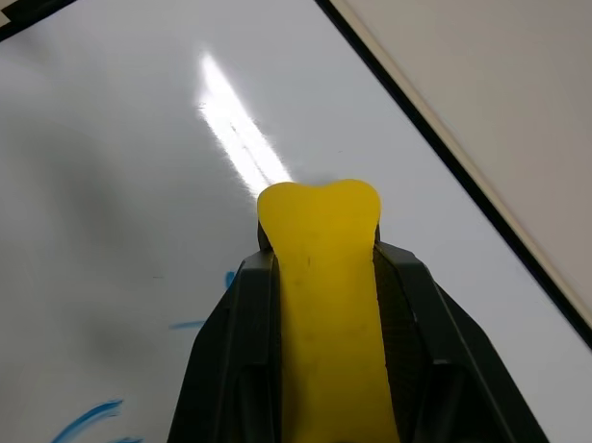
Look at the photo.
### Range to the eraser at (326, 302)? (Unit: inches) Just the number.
3.5

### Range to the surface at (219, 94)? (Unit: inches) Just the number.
5.3

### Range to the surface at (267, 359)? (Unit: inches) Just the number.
2.4

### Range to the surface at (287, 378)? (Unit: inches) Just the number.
3.2

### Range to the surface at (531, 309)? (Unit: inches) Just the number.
4.7

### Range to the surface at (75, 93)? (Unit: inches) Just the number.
5.2

